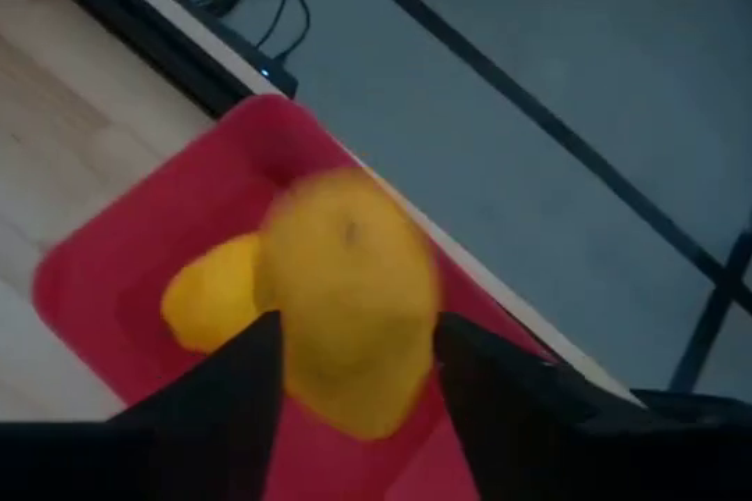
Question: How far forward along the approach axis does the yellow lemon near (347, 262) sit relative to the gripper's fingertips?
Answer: 1.9cm

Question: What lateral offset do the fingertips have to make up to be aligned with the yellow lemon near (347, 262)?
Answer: 0.4cm to the left

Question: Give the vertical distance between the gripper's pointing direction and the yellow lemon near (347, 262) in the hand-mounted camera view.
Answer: 1.0cm up

